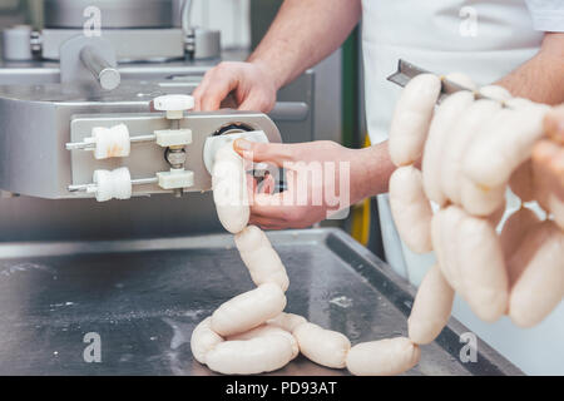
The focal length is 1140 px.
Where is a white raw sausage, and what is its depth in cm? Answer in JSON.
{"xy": [439, 142], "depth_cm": 123.7}
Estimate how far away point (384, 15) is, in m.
2.035
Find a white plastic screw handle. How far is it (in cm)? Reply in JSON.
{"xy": [174, 103], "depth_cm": 157.6}
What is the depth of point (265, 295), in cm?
152.2
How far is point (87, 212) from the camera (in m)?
2.141
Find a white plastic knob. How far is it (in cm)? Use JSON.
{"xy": [110, 142], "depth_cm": 153.9}
